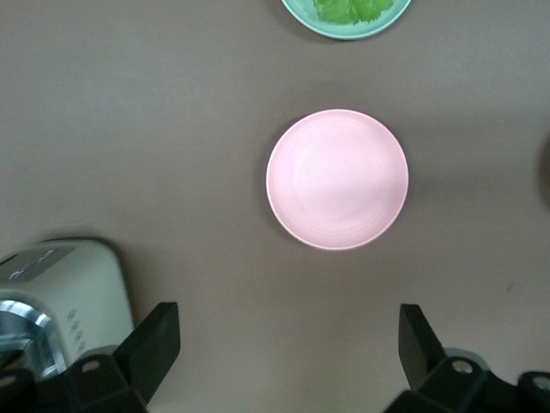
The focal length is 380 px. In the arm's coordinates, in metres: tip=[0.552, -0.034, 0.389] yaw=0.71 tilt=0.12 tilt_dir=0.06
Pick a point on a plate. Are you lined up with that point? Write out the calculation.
Plate: at (338, 168)
Where the gripper would land: (280, 187)
Error right in the picture ≈ 0.084 m
Error up in the picture ≈ 0.024 m
Picture right, in the arm's axes = (cos(yaw), sin(yaw)) = (cos(0.71), sin(0.71)) = (0.758, 0.652)
Picture up, in the arm's axes = (-sin(yaw), cos(yaw)) = (-0.652, 0.758)
Move = error right * picture right + error up * picture up = 0.084 * (0.758, 0.652) + 0.024 * (-0.652, 0.758) = (0.048, 0.073) m
Target = tip + move = (0.552, -0.034) + (0.048, 0.073) = (0.600, 0.039) m
Distance to move = sqrt(0.048^2 + 0.073^2) = 0.087 m
Lined up (within 0.02 m)? 0.087 >= 0.02, so no
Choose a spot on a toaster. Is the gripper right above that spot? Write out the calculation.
Toaster: at (65, 311)
Where the gripper would land: (280, 187)
Error right in the picture ≈ -0.234 m
Error up in the picture ≈ -0.103 m
Picture right, in the arm's axes = (cos(yaw), sin(yaw)) = (cos(0.71), sin(0.71)) = (0.758, 0.652)
Picture up, in the arm's axes = (-sin(yaw), cos(yaw)) = (-0.652, 0.758)
Move = error right * picture right + error up * picture up = -0.234 * (0.758, 0.652) + (-0.103) * (-0.652, 0.758) = (-0.110, -0.231) m
Target = tip + move = (0.552, -0.034) + (-0.110, -0.231) = (0.442, -0.265) m
Distance to move = sqrt((-0.110)^2 + (-0.231)^2) = 0.256 m
Lined up (within 0.02 m)? 0.256 >= 0.02, so no
